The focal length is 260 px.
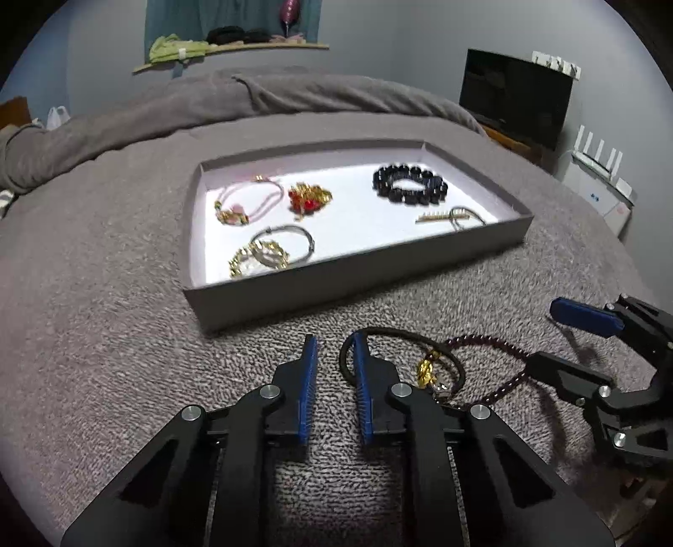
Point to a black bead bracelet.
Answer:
(410, 185)

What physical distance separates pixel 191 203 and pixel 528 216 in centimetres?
29.4

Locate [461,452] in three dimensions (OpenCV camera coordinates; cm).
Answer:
(3.8, 5.4, 5.9)

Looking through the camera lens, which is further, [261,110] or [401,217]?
[261,110]

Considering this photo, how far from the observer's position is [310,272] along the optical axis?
12.5 centimetres

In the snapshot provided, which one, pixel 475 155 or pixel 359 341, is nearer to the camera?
pixel 359 341

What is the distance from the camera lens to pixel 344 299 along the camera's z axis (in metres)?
0.150

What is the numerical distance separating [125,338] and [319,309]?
12.7cm

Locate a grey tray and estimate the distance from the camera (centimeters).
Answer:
[337, 290], 14.3 centimeters

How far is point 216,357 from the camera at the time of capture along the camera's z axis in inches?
4.70

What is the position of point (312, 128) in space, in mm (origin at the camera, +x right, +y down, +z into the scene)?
(-47, -286, 439)

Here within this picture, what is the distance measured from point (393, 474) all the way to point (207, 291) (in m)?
0.114

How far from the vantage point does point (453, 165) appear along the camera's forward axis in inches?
11.04

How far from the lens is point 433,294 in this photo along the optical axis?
0.157m

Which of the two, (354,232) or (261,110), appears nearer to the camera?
(354,232)

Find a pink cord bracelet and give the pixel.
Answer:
[248,202]

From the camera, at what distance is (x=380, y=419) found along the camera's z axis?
0.224 ft

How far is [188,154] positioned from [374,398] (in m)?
0.450

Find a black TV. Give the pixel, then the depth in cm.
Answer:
(515,93), 85.4 cm

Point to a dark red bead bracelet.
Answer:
[496,358]

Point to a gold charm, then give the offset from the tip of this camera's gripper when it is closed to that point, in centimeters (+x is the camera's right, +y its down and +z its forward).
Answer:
[425, 373], offset (4.4, 1.2, -1.5)

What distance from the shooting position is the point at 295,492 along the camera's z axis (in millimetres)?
75

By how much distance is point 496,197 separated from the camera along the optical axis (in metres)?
0.236
